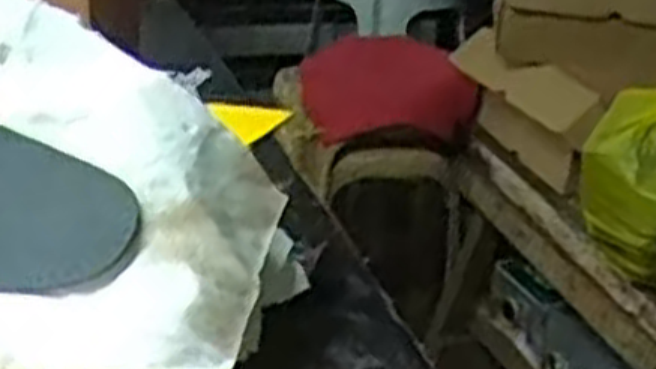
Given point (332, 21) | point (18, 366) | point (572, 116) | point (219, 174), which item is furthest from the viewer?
point (332, 21)

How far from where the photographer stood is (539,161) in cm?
143.3

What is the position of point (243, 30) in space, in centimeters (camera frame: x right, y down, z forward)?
(-19.3, -35.4, 255.9)

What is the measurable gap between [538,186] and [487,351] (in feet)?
1.056

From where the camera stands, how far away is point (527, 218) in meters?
1.425

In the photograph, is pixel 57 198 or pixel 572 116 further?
pixel 572 116

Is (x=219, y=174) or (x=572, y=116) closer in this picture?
(x=219, y=174)

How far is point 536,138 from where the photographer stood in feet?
4.534

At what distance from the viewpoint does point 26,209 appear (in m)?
0.504

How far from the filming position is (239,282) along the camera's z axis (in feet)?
1.622

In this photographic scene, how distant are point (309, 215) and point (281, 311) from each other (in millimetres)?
128

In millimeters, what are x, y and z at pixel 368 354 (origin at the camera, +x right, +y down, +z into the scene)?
(20, 86, 549)

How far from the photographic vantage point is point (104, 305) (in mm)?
482

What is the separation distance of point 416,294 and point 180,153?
1476mm

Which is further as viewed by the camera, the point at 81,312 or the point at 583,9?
the point at 583,9

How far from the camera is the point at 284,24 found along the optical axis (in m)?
2.496

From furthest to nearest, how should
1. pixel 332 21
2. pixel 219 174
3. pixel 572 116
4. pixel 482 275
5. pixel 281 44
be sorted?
1. pixel 281 44
2. pixel 332 21
3. pixel 482 275
4. pixel 572 116
5. pixel 219 174

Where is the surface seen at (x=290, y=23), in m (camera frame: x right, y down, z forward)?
(-0.083, -0.362, 2.488)

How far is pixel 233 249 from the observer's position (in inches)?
19.80

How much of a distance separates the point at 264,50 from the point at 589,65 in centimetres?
126.4

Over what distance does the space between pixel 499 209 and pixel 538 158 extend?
94 mm

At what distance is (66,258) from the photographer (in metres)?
0.495

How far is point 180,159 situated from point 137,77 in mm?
57
